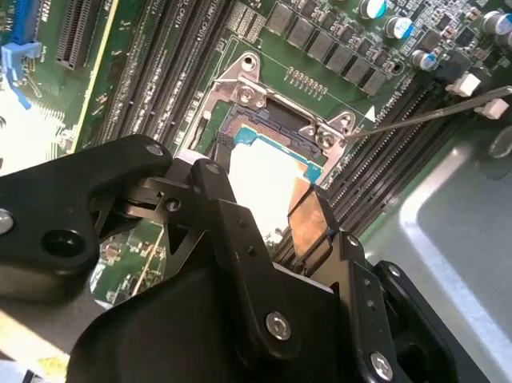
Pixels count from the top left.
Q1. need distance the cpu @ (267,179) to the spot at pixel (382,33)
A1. 8.2 centimetres

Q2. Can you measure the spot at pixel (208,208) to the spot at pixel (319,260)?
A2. 5.4 centimetres

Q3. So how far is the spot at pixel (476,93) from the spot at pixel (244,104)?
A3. 10.3 centimetres

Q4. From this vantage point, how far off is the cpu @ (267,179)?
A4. 14.7 centimetres

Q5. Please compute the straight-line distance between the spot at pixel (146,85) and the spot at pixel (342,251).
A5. 11.0 centimetres

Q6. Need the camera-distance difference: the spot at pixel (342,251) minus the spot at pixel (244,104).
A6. -3.5 centimetres

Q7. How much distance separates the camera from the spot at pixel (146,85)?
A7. 14.2 centimetres

